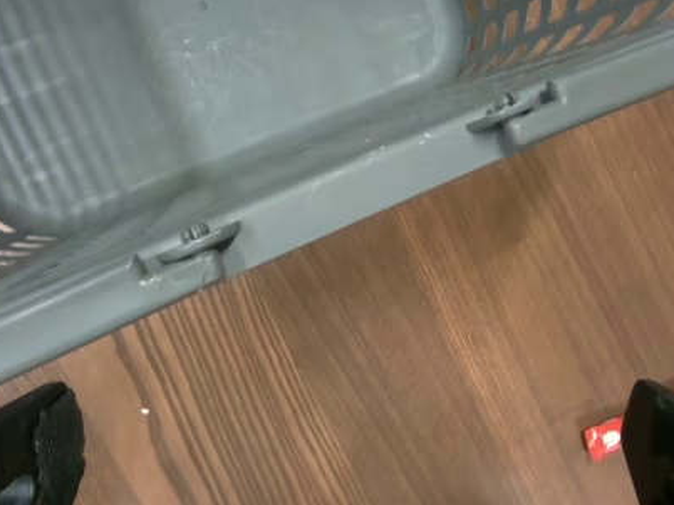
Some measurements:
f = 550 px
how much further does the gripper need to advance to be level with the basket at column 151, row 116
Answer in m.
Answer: Estimated 0.307 meters.
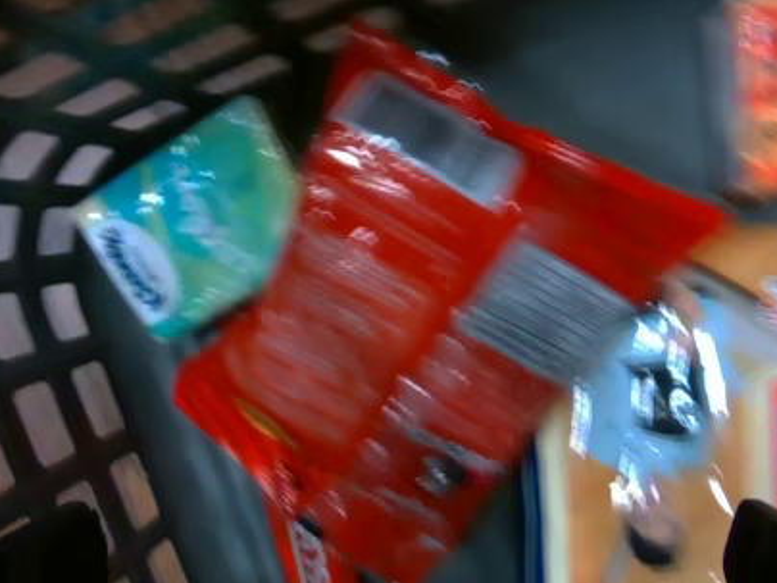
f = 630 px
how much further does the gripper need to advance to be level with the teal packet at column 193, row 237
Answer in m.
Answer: Estimated 0.113 meters.
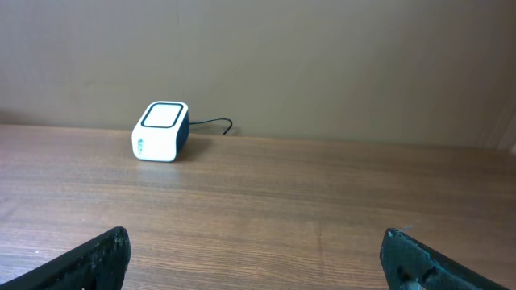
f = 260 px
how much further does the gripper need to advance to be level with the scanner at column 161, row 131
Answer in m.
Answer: Estimated 0.393 meters.
